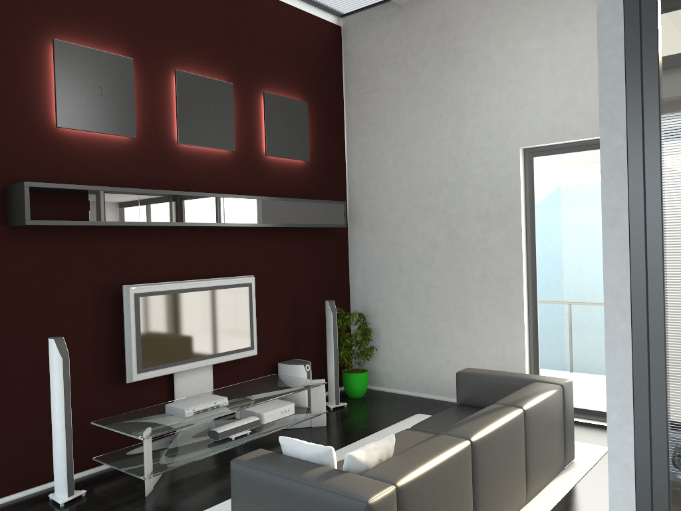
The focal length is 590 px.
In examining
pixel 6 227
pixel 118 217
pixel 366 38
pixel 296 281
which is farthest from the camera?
pixel 366 38

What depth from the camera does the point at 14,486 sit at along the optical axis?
431cm

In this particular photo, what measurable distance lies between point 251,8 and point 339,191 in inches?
90.3

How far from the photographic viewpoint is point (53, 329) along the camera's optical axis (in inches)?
179

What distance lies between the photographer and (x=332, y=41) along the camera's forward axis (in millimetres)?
7220

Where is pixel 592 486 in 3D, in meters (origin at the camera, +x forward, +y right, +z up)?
(4.18, 1.79, -1.64)

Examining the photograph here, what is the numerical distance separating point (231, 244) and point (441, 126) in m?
2.64

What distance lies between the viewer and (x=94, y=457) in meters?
4.78

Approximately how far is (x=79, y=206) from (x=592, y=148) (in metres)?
4.62

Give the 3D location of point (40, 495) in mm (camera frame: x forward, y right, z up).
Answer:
(4343, -2211, -1766)

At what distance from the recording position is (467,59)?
248 inches

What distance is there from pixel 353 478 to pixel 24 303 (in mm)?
2981

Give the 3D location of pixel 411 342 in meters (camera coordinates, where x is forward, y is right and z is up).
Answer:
(6.86, 0.82, -1.02)

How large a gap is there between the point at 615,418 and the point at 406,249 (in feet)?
18.7

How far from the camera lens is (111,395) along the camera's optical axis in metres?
4.91

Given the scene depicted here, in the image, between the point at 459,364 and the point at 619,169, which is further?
the point at 459,364

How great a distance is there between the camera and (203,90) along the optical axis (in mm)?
5620

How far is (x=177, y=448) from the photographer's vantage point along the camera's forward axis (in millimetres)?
4851

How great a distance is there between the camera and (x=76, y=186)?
439 cm

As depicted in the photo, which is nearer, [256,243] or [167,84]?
[167,84]

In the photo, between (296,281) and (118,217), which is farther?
(296,281)

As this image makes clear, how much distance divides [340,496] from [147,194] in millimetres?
3166

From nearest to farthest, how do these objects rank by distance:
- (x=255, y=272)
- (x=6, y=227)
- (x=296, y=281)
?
(x=6, y=227)
(x=255, y=272)
(x=296, y=281)
